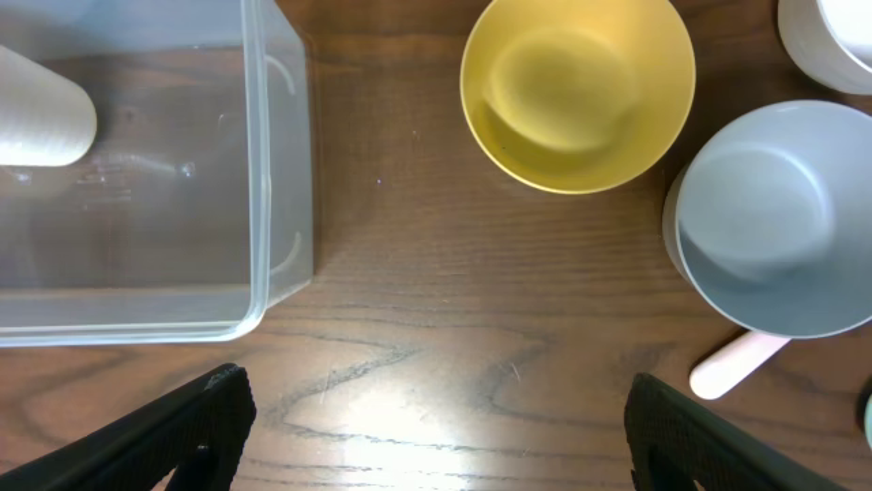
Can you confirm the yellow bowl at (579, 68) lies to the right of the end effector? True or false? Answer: true
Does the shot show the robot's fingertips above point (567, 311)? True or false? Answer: False.
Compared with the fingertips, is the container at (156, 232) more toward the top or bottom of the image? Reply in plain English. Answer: The container at (156, 232) is closer to the top edge than the fingertips.
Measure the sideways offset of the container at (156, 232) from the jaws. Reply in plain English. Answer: I need to move sideways to line up with the container at (156, 232), and the move is 187 millimeters to the left.
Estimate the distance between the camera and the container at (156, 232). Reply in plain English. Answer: The range from the camera to the container at (156, 232) is 295 millimeters.
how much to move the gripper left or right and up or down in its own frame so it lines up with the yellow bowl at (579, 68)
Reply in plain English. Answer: To line the gripper up with the yellow bowl at (579, 68) in its own frame, it should move 88 millimeters to the right and 56 millimeters up.
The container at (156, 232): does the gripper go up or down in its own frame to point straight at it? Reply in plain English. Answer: To aim directly at the container at (156, 232), the end effector must shift, in its own frame, down.
